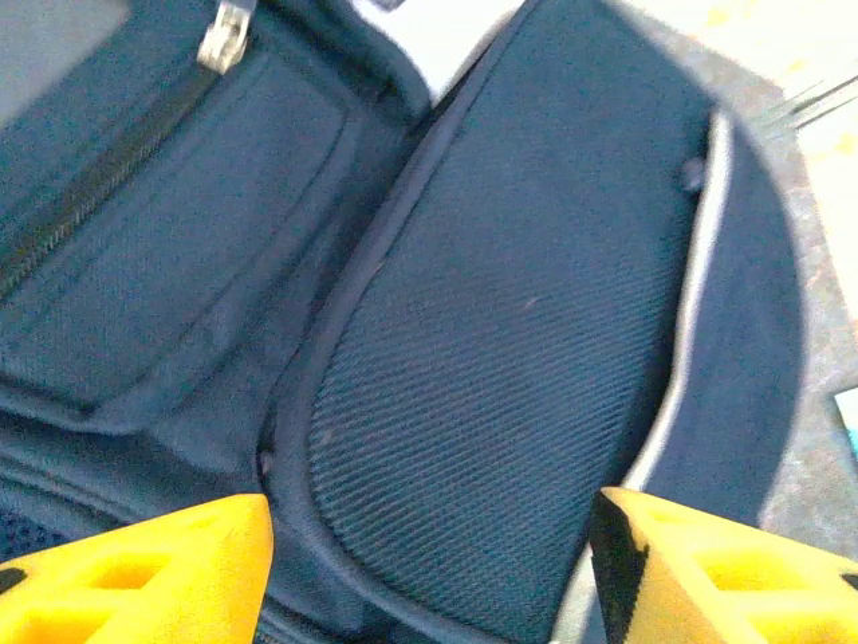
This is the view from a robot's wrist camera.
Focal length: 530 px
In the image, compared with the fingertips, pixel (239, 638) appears lower.
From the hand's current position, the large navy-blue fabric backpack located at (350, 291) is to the left.
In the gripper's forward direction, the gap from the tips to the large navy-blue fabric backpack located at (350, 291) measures 5cm.
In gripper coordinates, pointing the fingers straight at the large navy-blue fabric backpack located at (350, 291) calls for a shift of 2cm to the left and 2cm up.
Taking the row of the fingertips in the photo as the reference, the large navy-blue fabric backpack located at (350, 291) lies above it.
